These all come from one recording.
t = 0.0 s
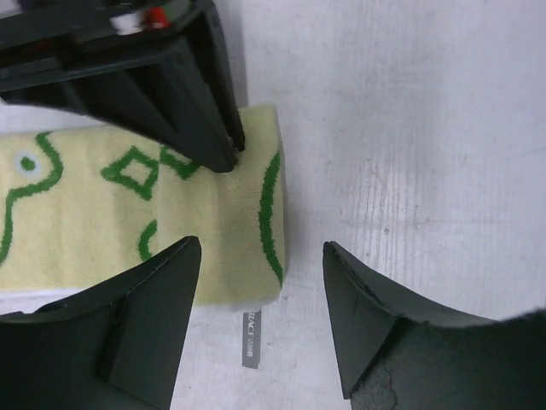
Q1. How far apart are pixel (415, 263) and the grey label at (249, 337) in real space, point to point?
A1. 12.7 cm

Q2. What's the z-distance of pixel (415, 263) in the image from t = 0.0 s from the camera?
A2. 22.5 cm

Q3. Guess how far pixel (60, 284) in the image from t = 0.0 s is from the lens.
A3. 25.1 cm

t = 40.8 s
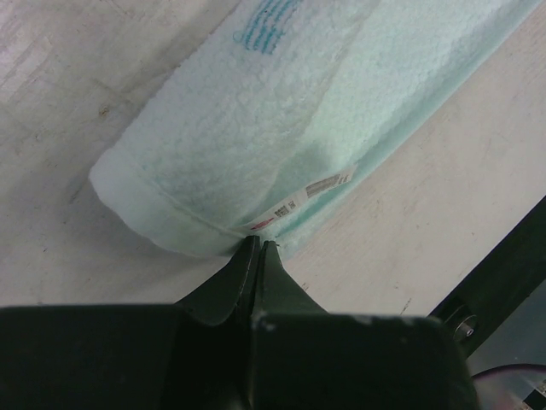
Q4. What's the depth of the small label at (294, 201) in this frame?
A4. 14.3 cm

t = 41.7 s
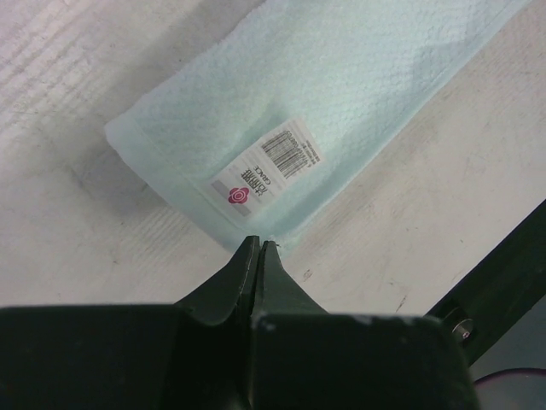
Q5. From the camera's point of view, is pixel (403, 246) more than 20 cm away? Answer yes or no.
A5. yes

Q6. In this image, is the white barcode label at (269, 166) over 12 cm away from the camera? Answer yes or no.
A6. yes

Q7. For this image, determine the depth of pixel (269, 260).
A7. 11.3 cm

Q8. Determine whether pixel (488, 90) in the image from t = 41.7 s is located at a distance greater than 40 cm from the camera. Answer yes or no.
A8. no

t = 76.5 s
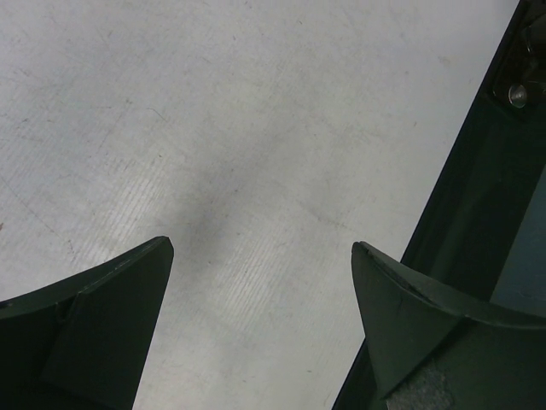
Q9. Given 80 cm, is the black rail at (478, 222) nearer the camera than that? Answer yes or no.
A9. yes

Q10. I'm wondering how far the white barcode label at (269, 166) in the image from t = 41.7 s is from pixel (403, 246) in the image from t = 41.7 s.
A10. 14.4 cm

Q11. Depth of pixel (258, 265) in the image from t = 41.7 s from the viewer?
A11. 11.1 cm

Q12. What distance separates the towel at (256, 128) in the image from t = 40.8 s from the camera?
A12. 11.1 cm

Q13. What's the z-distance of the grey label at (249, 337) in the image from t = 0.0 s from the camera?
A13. 24.2 cm

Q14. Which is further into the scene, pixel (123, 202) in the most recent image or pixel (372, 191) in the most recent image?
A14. pixel (372, 191) in the most recent image

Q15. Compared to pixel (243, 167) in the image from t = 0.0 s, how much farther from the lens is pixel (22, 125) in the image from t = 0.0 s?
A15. 3.4 cm

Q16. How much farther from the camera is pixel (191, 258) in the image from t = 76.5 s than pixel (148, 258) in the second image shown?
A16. 16.9 cm

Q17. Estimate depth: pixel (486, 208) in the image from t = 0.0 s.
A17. 21.7 cm

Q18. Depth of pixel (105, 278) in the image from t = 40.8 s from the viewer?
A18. 13.0 cm

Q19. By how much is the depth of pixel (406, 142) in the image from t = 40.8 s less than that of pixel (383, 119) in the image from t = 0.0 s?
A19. 5.0 cm

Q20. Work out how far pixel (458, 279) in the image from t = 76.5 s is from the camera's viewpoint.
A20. 38.6 cm

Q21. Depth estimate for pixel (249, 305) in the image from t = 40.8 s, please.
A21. 7.9 cm

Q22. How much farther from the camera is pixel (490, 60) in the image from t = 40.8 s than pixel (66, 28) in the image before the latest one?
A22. 4.0 cm

